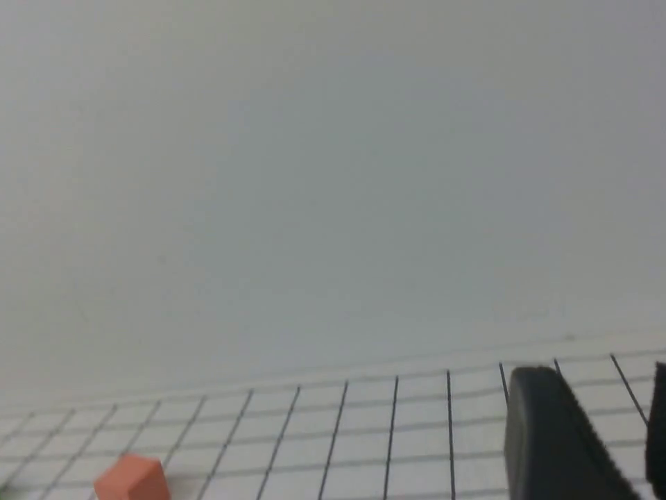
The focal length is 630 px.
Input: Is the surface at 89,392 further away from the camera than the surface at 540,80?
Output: yes
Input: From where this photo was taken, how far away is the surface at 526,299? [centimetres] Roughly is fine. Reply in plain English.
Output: The surface at 526,299 has a depth from the camera of 57 cm.
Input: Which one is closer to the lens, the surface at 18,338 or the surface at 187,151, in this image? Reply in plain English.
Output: Depth-wise, of the surface at 18,338 and the surface at 187,151, the nearer is the surface at 187,151.
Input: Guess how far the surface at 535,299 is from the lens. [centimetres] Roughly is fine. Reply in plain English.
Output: Measured from the camera, the surface at 535,299 is 57 cm away.
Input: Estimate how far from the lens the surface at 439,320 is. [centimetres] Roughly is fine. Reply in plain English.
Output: The camera is separated from the surface at 439,320 by 59 cm.
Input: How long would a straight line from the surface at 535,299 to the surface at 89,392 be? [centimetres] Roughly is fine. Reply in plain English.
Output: Between the surface at 535,299 and the surface at 89,392, the distance is 46 cm.
